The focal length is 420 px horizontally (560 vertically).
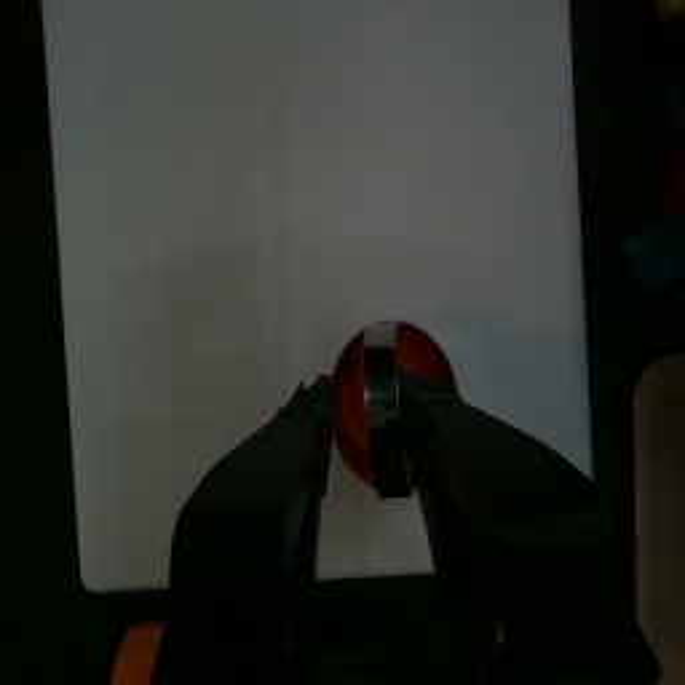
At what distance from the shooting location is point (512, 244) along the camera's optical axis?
188 millimetres

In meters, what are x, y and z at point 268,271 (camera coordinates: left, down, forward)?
(0.033, -0.025, 0.196)

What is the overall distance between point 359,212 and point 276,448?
119 mm

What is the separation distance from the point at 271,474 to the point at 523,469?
0.049 meters

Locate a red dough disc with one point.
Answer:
(357, 402)

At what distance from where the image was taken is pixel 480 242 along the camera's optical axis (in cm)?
18.9

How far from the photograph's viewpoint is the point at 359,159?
19.1 centimetres

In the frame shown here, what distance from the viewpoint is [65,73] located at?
0.198 m

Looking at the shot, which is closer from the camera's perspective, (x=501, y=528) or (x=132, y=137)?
(x=501, y=528)

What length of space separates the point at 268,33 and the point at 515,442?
6.82 inches

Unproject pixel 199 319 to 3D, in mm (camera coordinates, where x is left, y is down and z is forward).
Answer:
(67, -8, 198)

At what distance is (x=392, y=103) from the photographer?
0.620 ft

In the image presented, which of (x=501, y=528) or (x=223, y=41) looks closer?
(x=501, y=528)

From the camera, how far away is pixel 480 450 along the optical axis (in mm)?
88

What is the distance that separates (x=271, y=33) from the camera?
19.0 centimetres

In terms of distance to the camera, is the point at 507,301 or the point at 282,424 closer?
the point at 282,424

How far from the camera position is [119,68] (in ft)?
0.645

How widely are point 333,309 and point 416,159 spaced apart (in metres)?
0.063

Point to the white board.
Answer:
(295,188)

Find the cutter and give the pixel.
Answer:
(389, 389)
